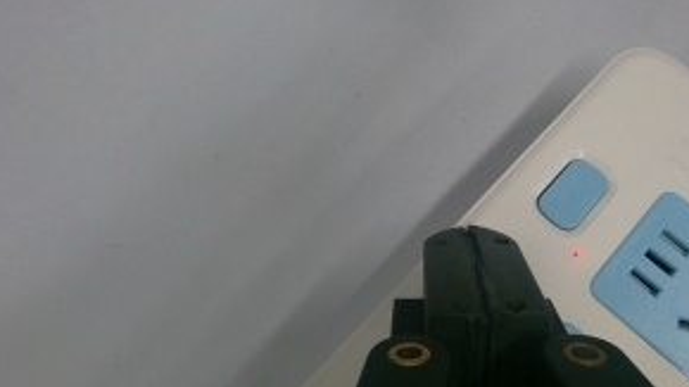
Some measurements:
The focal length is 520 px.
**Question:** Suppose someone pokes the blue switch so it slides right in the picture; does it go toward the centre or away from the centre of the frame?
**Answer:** away from the centre

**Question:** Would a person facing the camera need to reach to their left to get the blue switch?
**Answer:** yes

